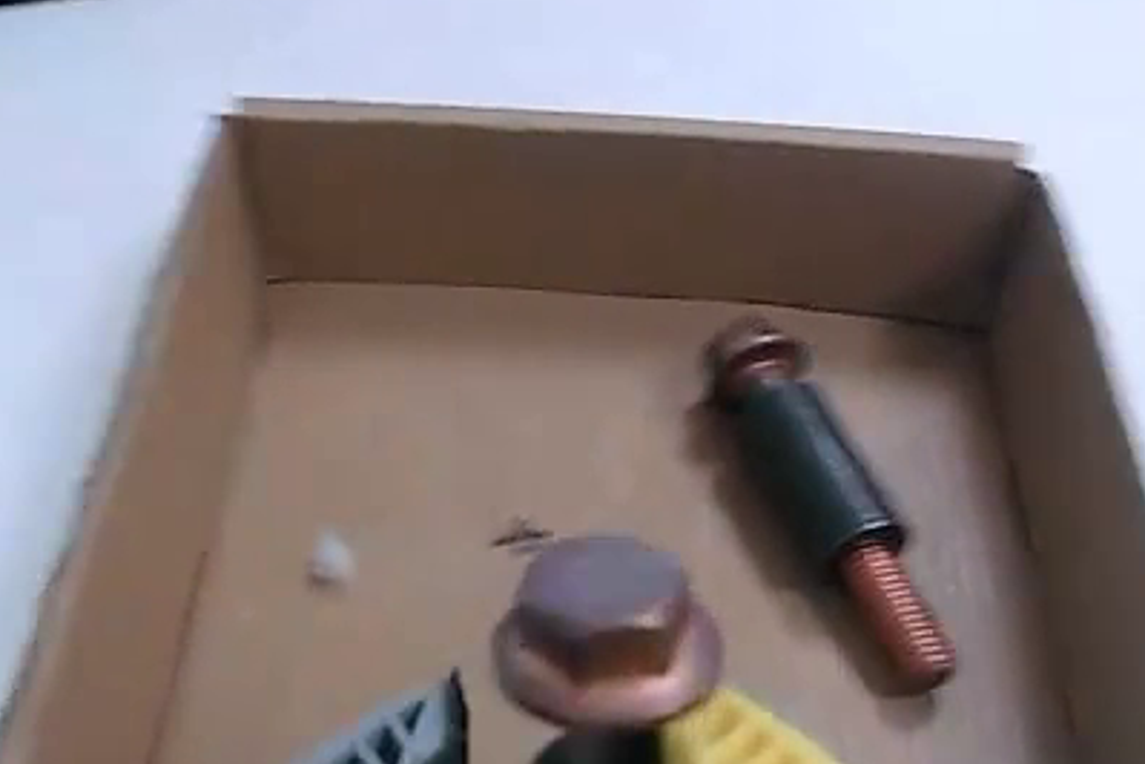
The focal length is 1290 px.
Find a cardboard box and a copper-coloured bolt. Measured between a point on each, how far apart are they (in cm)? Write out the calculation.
Cardboard box: at (423, 331), depth ≈ 33.0 cm
Copper-coloured bolt: at (807, 466), depth ≈ 27.8 cm
Offset in the image plane ≈ 9.4 cm
Depth offset = 33.0 - 27.8 = 5.2 cm
Distance = sqrt(offset in the image plane^2 + depth offset^2) = sqrt(9.4^2 + 5.2^2) = 10.7 cm
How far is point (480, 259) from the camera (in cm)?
33.1
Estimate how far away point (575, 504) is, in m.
0.293
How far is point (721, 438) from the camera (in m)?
0.304
